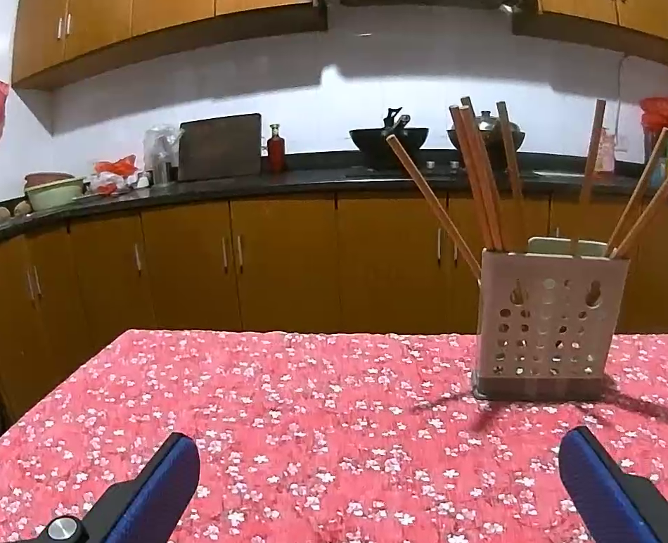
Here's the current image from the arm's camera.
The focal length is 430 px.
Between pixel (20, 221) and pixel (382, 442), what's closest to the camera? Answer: Pixel (382, 442)
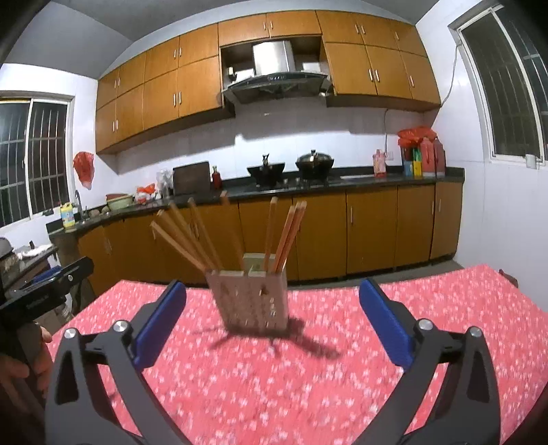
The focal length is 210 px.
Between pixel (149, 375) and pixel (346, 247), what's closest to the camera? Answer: Pixel (149, 375)
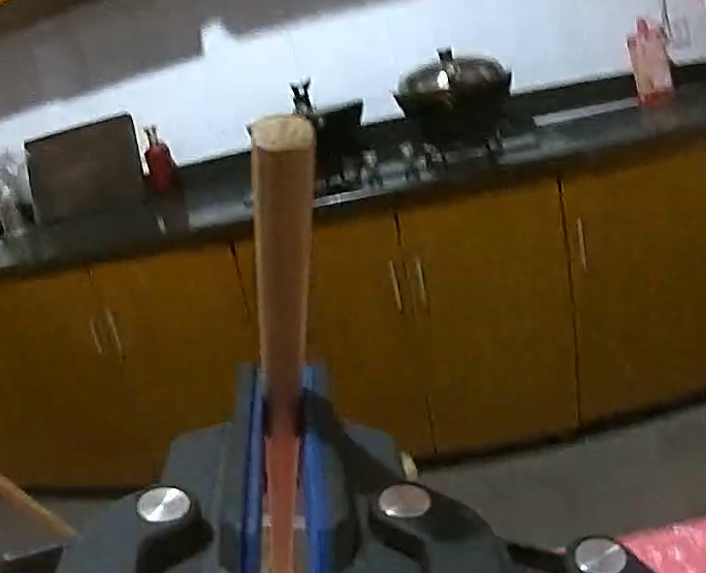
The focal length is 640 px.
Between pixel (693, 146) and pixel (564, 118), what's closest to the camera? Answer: Pixel (693, 146)
